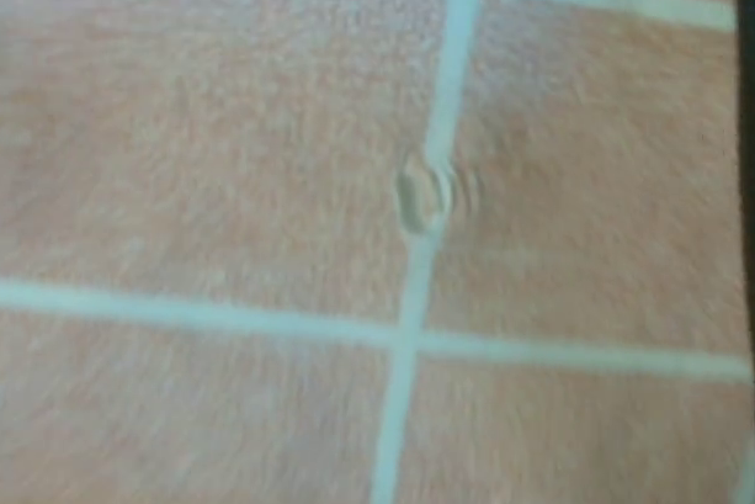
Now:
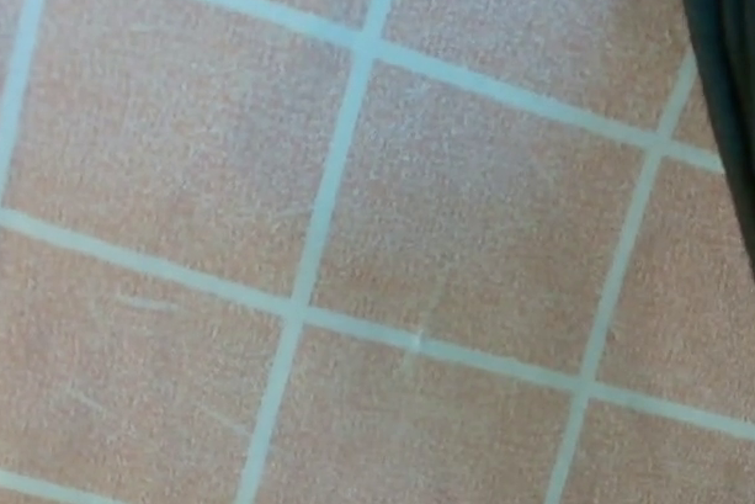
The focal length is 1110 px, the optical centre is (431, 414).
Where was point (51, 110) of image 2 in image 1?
out of view
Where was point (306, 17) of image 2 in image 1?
out of view
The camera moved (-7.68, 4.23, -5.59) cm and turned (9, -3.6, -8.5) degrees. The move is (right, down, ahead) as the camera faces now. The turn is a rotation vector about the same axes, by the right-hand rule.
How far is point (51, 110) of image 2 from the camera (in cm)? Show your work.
Match in image 1: out of view, so can't triangulate
Depth ≈ 16.3 cm
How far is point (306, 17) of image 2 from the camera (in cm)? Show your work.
Match in image 1: out of view, so can't triangulate
Depth ≈ 16.4 cm
